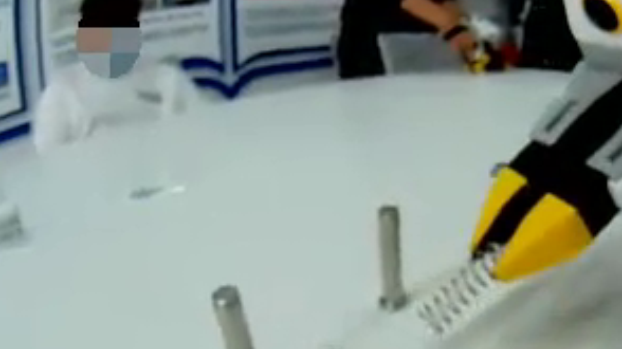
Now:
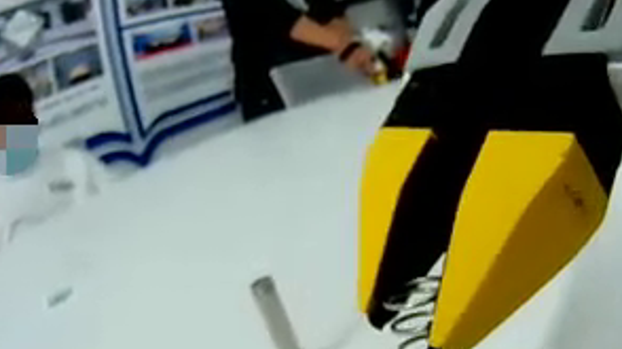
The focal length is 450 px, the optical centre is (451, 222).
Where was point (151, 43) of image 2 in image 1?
out of view
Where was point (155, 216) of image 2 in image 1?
[251, 142]
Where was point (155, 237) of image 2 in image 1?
[251, 161]
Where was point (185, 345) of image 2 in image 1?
[278, 257]
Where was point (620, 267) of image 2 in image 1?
out of view
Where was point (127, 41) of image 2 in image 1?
out of view
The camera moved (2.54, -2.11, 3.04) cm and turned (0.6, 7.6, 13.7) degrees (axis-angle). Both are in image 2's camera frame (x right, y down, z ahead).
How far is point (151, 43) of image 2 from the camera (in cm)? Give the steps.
Same point in image 1: out of view, so can't triangulate
Depth ≈ 180.2 cm
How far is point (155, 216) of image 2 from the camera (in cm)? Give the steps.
Same point in image 1: (251, 142)
Lens distortion: too large to triangulate
Depth ≈ 52.4 cm
